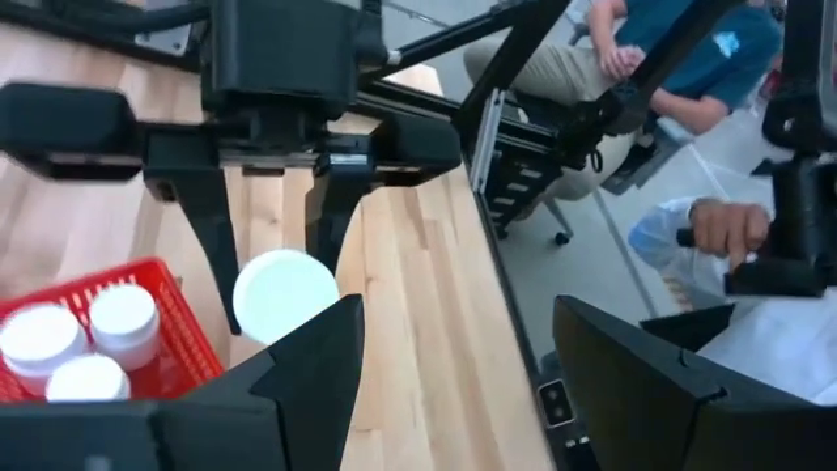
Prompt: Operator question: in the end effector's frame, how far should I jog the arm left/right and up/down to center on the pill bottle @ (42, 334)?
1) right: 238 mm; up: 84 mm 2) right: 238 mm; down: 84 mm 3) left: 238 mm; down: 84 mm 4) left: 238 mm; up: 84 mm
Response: 3

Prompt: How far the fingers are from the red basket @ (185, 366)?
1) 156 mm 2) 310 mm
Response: 2

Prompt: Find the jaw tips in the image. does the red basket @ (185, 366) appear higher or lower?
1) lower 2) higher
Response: 1

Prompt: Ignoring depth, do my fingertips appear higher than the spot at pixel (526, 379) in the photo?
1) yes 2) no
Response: 1

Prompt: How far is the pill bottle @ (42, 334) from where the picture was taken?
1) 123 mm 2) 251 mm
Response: 2

